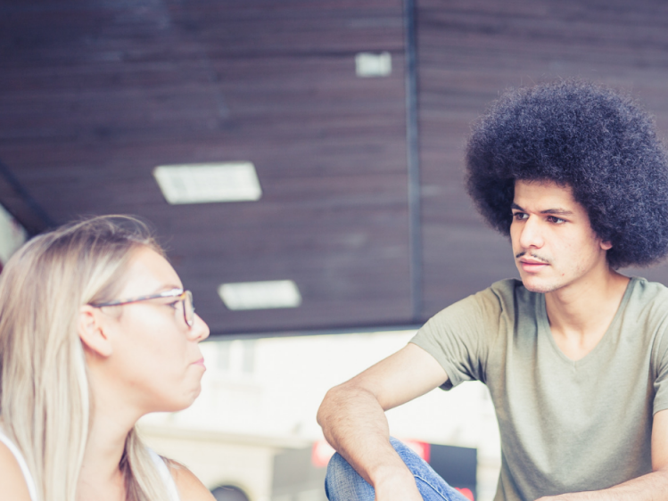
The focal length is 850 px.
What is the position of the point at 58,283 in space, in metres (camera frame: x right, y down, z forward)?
(-0.44, 0.05, 1.35)

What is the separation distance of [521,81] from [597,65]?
37 cm

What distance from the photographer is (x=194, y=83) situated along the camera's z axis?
4260 mm

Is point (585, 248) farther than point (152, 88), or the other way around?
point (152, 88)

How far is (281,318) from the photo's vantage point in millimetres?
7829

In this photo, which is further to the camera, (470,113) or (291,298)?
(291,298)

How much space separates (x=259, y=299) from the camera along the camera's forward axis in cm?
727

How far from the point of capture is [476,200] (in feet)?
7.86

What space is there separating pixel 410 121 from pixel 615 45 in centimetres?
120

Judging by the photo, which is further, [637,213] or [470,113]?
[470,113]

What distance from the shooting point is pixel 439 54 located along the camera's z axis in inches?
165

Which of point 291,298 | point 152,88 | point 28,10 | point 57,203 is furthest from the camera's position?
point 291,298

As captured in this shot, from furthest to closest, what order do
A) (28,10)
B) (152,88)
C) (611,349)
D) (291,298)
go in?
(291,298) → (152,88) → (28,10) → (611,349)

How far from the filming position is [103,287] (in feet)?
4.55

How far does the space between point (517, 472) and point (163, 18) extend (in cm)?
265

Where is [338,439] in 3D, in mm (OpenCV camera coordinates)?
(9, 365, 1643)

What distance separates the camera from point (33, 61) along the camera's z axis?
399 cm

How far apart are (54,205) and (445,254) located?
9.10ft

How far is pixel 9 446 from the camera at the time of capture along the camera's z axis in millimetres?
1220

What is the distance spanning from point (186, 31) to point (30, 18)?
67cm

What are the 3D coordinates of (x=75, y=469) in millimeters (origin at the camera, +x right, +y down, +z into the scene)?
(-390, 330, 1277)

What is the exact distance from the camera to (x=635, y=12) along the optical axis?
12.2ft

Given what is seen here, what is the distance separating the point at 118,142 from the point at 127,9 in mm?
1257
